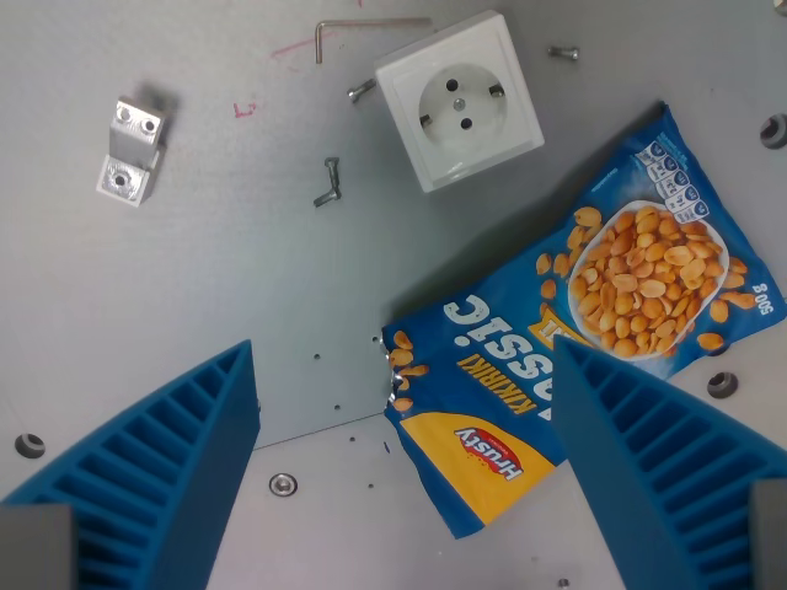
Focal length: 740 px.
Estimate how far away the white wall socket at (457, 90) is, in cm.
28.5
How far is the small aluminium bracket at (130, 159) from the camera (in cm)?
32.4
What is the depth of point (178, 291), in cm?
35.1
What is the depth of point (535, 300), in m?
0.323
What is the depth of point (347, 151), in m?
0.326
